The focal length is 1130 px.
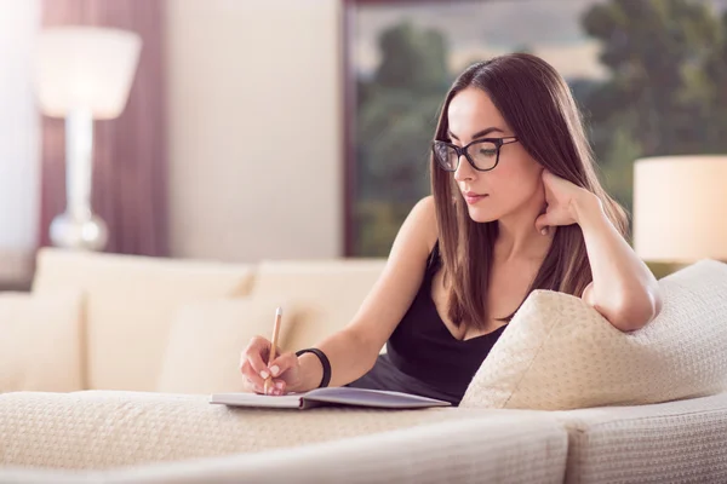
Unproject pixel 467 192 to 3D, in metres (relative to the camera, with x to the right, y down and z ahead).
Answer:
(0.20, -0.10, 2.20)

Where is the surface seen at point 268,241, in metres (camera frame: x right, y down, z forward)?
(-0.43, 0.00, 5.14)

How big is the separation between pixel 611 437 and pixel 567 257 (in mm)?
764

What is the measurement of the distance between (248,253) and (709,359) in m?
3.50

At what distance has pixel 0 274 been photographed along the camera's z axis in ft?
15.5

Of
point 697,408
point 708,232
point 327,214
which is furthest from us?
point 327,214

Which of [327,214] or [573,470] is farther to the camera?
[327,214]

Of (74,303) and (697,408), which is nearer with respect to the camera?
(697,408)

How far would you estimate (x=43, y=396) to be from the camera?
61.4 inches

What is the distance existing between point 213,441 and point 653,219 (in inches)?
83.8

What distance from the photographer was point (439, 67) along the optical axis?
483cm

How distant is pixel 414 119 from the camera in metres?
4.88

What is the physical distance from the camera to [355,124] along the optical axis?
4977mm

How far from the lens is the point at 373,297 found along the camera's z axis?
92.5 inches

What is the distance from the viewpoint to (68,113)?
14.7 feet

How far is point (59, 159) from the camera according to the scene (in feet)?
15.9

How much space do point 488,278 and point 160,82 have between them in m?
3.18

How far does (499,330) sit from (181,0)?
11.3 ft

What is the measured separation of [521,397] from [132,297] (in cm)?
216

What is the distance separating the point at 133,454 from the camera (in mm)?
1408

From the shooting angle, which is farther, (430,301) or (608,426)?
(430,301)

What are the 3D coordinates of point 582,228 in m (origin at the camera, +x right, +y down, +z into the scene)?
(0.40, -0.03, 2.05)

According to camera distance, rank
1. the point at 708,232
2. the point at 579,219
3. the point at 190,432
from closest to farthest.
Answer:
the point at 190,432
the point at 579,219
the point at 708,232
